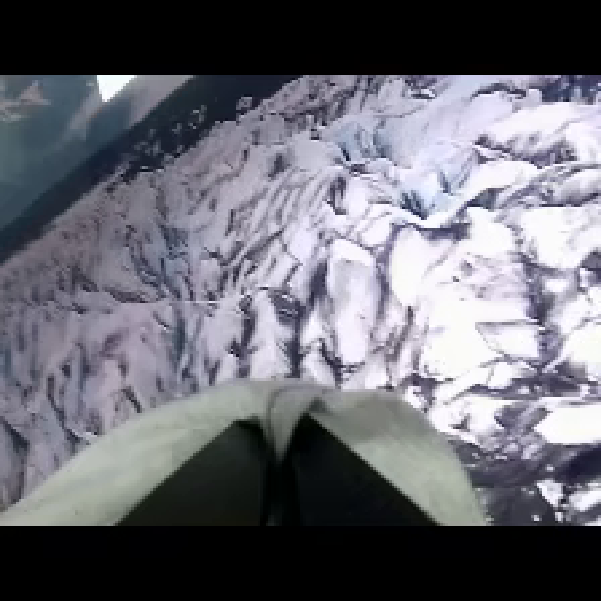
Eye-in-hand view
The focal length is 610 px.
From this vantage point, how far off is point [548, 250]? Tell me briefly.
Approximately 22.6 cm.
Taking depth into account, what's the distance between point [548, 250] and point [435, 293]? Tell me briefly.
About 4.4 cm apart.
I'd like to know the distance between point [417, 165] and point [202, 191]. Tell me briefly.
Around 11.6 cm, point to point.
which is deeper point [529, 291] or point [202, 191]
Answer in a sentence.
That's point [202, 191].
